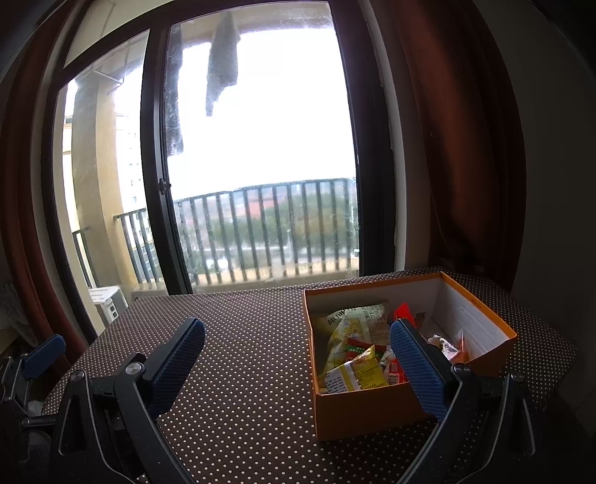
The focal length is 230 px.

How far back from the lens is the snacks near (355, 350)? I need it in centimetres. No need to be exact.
30 cm

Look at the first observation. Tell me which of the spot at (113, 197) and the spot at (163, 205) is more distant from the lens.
The spot at (113, 197)

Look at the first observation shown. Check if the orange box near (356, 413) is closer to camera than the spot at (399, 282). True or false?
True

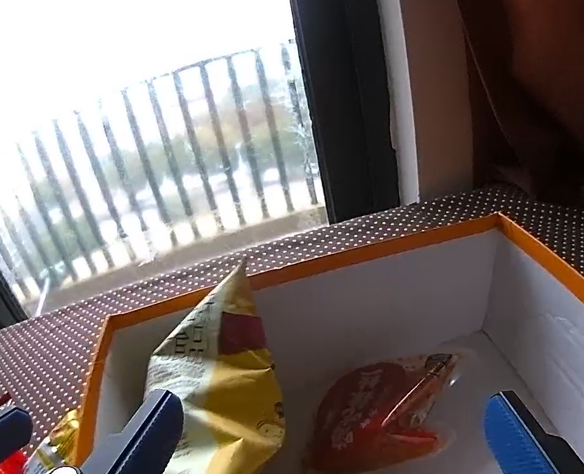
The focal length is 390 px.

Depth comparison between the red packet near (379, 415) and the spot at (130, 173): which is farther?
The spot at (130, 173)

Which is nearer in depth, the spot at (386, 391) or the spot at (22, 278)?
The spot at (386, 391)

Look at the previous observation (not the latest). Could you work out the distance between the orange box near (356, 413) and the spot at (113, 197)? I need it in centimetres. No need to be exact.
139 cm

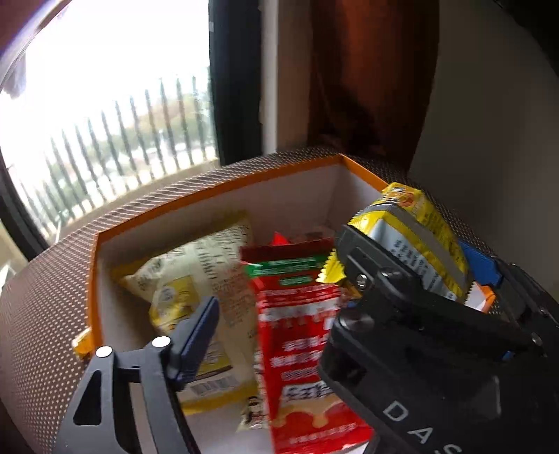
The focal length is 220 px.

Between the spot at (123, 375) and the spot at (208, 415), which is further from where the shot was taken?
The spot at (208, 415)

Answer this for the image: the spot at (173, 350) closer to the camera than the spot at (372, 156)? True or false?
True

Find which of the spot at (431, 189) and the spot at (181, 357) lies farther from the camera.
The spot at (431, 189)

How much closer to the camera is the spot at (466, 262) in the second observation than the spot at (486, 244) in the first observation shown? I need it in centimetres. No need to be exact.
26 cm

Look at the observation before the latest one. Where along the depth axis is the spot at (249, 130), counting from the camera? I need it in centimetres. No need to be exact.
69 cm

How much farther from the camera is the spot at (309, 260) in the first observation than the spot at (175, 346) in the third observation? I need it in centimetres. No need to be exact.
84 cm

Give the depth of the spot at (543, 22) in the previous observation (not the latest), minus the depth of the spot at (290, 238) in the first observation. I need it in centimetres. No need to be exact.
-52 cm

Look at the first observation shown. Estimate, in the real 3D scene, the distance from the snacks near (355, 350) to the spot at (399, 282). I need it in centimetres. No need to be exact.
17 cm

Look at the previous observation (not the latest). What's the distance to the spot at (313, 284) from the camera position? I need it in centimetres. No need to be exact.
25 cm

